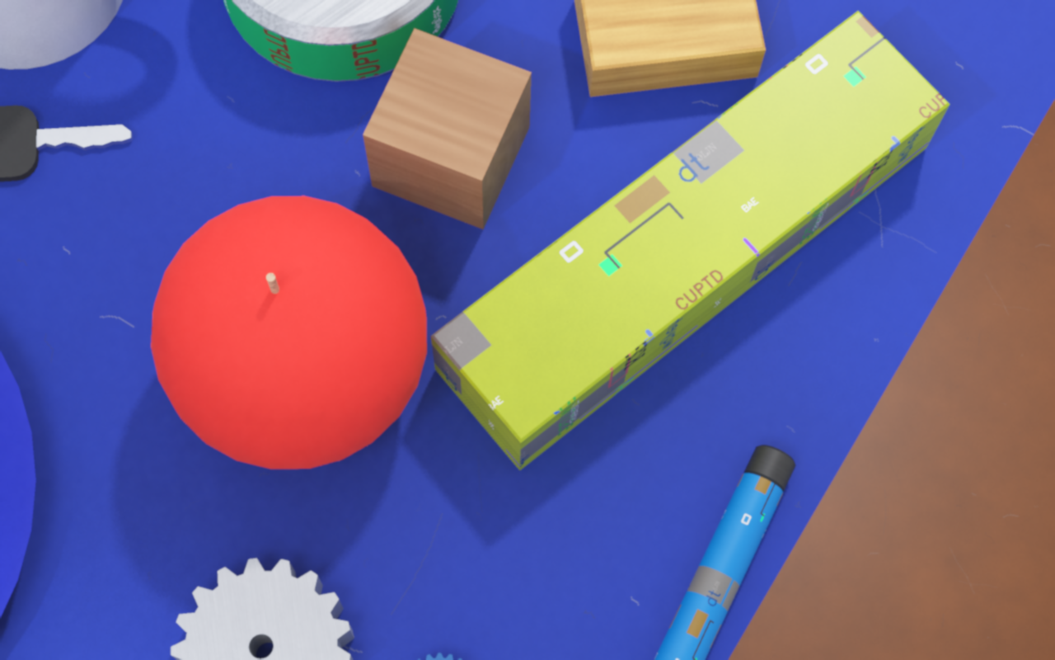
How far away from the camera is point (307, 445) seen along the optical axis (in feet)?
1.69

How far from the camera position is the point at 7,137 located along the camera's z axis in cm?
59.8

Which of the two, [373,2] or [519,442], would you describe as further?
[373,2]

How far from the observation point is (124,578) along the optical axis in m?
0.55

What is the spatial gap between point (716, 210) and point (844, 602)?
76.7cm

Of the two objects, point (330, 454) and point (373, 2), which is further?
point (373, 2)

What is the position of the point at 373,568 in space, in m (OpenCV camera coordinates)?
(-0.048, 0.075, 0.556)

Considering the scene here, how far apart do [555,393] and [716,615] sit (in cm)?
8.4

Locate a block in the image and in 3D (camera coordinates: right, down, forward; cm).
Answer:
[448, 128], at (-2.5, -6.4, 56.0)

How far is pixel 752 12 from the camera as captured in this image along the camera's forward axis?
59.7cm

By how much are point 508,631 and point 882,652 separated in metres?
0.77

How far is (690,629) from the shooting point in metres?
0.54

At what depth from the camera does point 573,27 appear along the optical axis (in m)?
0.62

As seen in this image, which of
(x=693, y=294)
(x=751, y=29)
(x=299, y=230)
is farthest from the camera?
(x=751, y=29)

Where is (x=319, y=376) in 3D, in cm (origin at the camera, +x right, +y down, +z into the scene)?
(-5.9, 1.3, 50.3)

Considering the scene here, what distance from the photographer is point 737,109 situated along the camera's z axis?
0.57 metres

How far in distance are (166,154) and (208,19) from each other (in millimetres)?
53

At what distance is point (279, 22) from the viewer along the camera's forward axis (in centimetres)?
58.0
